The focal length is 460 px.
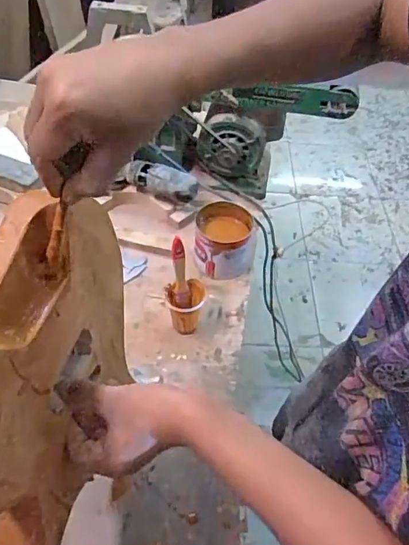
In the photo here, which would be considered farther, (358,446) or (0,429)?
(358,446)

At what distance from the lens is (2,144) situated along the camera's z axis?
1.009 metres

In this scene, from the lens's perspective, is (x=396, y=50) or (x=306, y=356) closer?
(x=396, y=50)

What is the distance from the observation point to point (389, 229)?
1932 mm

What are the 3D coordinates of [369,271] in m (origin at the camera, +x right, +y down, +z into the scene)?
(0.646, -0.006, 1.786)

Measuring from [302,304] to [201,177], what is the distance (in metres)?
0.828

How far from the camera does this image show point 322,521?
1.204ft

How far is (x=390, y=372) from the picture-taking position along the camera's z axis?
379mm

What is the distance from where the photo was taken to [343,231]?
76.00 inches

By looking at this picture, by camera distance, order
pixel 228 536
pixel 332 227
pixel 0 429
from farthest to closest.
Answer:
pixel 332 227, pixel 228 536, pixel 0 429

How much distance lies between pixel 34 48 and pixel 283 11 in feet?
6.056

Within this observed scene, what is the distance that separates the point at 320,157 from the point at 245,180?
1.333m

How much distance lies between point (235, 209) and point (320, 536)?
60.4cm

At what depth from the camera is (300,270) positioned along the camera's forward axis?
1.779 meters

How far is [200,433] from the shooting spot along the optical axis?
40.5 centimetres

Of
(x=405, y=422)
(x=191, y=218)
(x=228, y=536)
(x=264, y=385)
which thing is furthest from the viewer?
(x=264, y=385)

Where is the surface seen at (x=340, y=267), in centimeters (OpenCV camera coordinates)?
(53.6, -2.2, 179.9)

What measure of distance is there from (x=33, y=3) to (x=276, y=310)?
1522 mm

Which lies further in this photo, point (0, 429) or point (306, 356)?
point (306, 356)

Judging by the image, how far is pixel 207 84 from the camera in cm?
33.5

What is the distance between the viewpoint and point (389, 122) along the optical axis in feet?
7.781

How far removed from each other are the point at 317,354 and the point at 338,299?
0.847 feet

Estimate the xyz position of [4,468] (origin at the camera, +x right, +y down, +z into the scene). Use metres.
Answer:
(-0.141, 0.138, 0.343)
